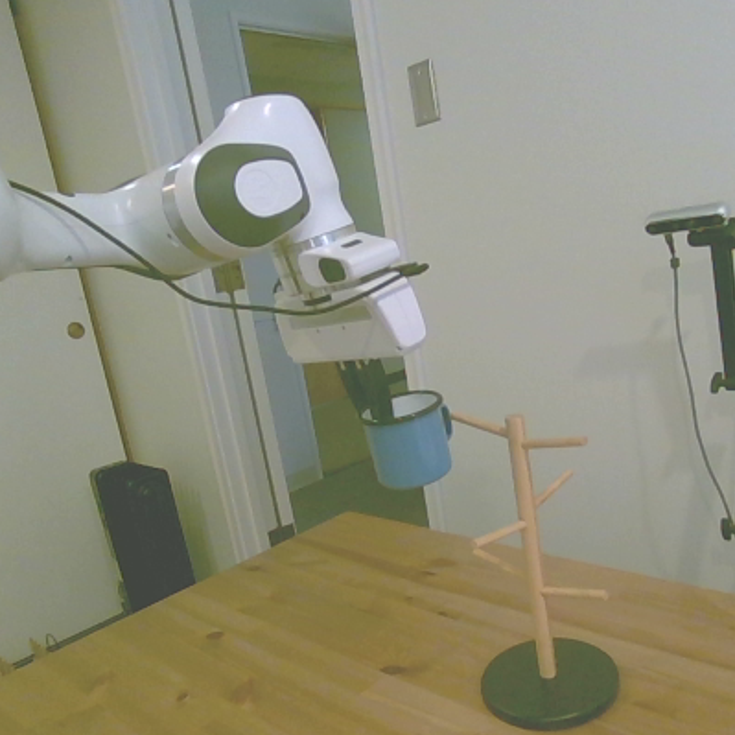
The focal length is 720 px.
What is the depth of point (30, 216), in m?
0.563
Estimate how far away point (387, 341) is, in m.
0.678
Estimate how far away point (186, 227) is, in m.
0.600
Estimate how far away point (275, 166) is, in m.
0.610
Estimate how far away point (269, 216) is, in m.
0.606
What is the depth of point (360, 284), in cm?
65.7
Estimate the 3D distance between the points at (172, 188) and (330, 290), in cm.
16.0
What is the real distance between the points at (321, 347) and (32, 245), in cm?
27.8
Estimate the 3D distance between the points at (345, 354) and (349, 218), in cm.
13.3
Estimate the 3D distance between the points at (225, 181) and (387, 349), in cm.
20.1
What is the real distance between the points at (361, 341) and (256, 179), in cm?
17.7
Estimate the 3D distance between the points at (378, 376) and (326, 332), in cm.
6.9
